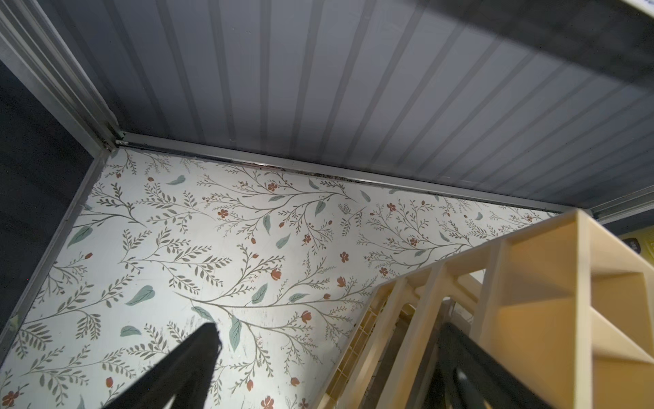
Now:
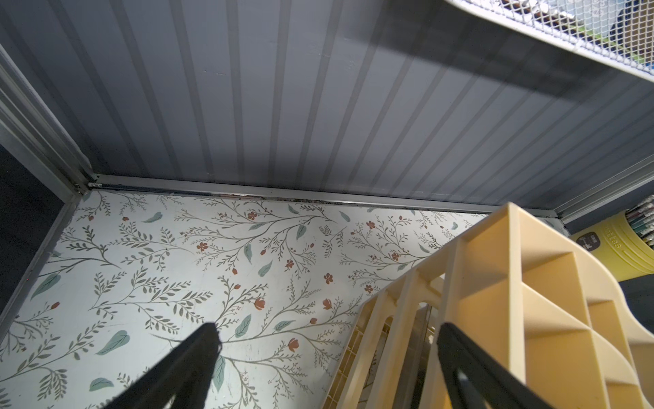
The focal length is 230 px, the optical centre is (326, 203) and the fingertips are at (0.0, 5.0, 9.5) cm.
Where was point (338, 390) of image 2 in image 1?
[348, 365]
